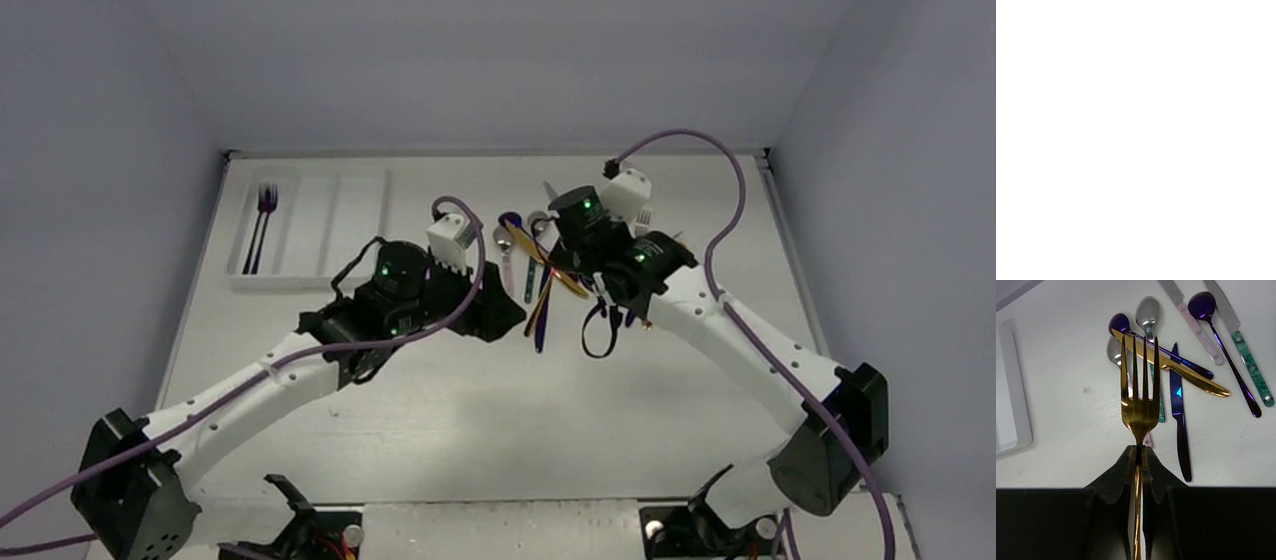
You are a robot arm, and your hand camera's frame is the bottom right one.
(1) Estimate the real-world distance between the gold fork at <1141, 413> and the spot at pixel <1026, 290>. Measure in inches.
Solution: approximately 19.7 inches
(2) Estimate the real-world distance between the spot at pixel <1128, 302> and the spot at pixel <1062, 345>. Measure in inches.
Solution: approximately 5.9 inches
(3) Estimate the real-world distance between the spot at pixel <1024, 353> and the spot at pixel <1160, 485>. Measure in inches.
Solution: approximately 19.6 inches
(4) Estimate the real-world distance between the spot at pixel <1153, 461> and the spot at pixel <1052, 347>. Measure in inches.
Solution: approximately 16.5 inches
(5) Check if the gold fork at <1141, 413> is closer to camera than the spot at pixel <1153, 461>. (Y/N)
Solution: N
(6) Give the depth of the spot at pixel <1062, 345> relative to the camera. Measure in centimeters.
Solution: approximately 44.6 centimeters
